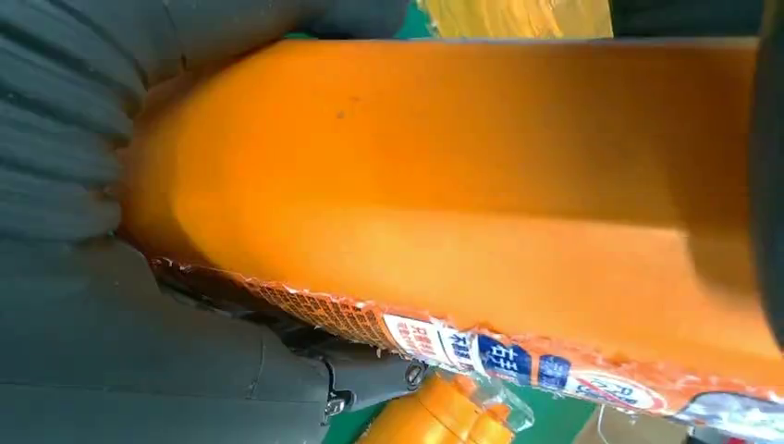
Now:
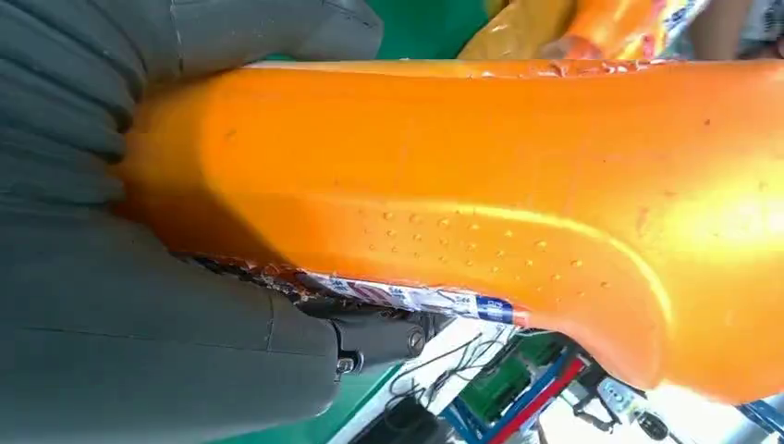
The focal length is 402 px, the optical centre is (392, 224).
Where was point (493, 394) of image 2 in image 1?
out of view
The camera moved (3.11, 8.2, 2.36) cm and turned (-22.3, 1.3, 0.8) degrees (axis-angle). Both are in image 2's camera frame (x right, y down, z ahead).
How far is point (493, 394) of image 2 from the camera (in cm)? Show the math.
In image 1: out of view, so can't triangulate
Estimated depth ≈ 224.1 cm
